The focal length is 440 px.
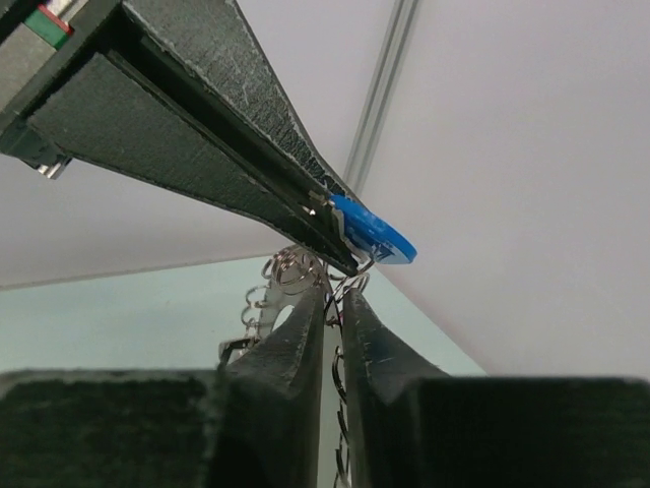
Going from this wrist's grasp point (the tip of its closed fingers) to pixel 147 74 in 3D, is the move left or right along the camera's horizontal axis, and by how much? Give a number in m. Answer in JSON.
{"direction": "left", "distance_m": 0.043}

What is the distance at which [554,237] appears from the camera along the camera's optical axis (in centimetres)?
55.4

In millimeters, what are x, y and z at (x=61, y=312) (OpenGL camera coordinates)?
(-322, -84, -535)

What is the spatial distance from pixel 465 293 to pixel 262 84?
62.8 centimetres

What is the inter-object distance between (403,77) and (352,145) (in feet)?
0.50

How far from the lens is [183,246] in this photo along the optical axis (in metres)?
0.75

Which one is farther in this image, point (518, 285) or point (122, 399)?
point (518, 285)

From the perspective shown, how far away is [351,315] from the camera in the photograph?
0.11 m

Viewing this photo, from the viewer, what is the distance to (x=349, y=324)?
0.11m

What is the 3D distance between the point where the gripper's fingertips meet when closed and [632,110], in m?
0.49

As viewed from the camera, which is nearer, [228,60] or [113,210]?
[228,60]

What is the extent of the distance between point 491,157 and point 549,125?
91 millimetres

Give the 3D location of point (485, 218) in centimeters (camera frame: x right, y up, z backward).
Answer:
(23.6, 3.8, -63.5)

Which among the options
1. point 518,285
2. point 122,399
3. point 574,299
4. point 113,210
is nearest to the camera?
point 122,399

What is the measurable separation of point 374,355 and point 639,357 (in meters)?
0.54

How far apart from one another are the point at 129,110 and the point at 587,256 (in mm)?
563

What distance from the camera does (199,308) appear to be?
0.60 meters

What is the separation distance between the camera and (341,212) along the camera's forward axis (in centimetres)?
11.2

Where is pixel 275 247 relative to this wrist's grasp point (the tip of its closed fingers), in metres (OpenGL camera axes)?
(-0.100, 0.011, -0.714)

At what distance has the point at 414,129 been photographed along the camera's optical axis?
729 mm

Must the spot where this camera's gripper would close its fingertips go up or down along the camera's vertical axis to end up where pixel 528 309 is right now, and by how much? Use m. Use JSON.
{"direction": "down", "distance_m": 0.072}

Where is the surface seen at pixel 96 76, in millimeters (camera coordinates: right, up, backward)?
(-48, 35, -92)

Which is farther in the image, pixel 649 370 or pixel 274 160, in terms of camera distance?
pixel 649 370

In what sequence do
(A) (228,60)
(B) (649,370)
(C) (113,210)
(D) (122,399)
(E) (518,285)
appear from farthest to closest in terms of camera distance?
(C) (113,210)
(E) (518,285)
(B) (649,370)
(A) (228,60)
(D) (122,399)

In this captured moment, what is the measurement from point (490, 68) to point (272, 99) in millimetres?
600

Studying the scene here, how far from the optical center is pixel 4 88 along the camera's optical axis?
3.52 inches

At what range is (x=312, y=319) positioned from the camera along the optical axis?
0.11 metres
